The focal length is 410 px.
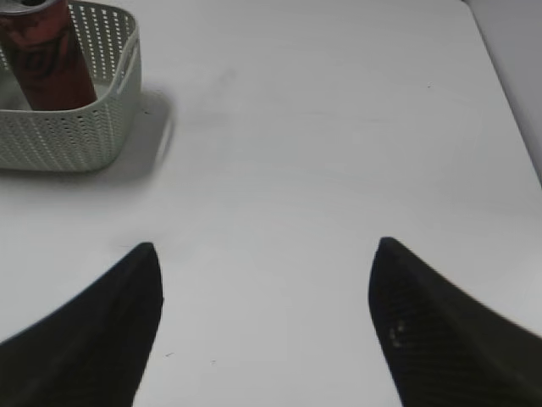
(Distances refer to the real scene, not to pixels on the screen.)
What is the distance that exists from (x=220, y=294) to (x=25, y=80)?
22.9 cm

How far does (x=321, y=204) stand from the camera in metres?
0.37

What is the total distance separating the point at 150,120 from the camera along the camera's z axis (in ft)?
1.44

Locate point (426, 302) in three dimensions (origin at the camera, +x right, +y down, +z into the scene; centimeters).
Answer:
(3.2, 2.4, 8.7)

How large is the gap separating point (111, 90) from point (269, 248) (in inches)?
6.92

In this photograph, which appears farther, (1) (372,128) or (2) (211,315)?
(1) (372,128)

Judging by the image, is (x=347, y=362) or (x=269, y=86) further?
(x=269, y=86)

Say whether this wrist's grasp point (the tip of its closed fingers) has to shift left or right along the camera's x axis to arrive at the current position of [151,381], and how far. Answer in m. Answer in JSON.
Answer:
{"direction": "left", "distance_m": 0.078}

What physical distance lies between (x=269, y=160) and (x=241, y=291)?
0.455 ft

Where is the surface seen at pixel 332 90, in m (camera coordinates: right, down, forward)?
(0.068, -0.112, 0.477)

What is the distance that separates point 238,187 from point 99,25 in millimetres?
209

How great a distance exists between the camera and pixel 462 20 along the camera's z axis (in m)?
0.57

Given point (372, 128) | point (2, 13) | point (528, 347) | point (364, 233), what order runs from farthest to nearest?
point (372, 128) → point (364, 233) → point (2, 13) → point (528, 347)

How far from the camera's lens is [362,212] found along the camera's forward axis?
367 mm

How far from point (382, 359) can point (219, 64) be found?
14.68 inches

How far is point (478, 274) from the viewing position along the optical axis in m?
0.33

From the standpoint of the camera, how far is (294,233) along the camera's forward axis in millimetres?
352

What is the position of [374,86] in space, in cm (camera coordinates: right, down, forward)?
(11.8, -11.8, 48.2)

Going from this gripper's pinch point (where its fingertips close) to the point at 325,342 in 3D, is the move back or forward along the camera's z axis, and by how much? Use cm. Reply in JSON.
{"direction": "forward", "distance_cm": 17.3}

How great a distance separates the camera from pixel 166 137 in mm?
423

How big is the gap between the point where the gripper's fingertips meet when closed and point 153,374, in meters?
0.20

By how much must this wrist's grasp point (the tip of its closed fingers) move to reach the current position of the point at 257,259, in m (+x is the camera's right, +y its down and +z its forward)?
(-0.011, 0.032, 0.214)

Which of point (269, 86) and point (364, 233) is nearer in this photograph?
point (364, 233)

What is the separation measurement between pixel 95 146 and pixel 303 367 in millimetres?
240

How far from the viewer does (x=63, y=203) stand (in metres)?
0.37

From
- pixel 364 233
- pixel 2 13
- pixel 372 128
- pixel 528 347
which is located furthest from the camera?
pixel 372 128

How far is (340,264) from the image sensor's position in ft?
1.10
